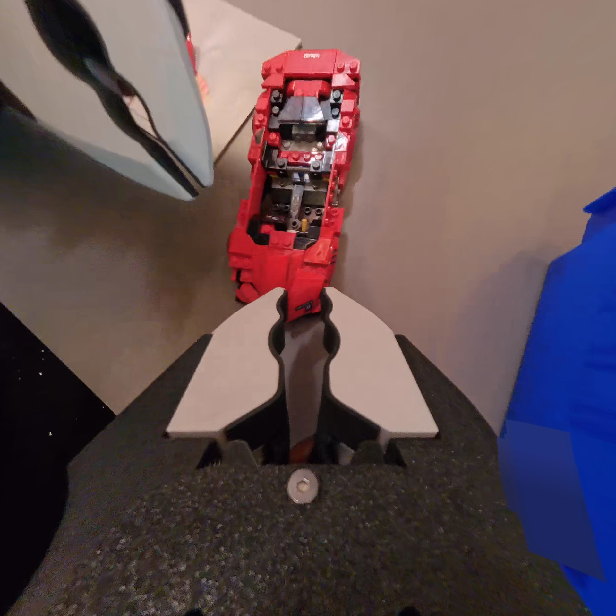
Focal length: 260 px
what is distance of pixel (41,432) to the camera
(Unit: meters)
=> About 0.211 m from the camera.
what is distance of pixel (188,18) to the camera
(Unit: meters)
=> About 0.222 m from the camera.
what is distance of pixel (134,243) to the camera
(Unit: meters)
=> About 0.208 m from the camera.
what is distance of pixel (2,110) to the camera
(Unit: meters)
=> About 0.244 m from the camera.
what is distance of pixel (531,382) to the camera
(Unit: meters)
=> About 0.139 m from the camera.
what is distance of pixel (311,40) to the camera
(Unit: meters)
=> About 0.202 m from the camera.
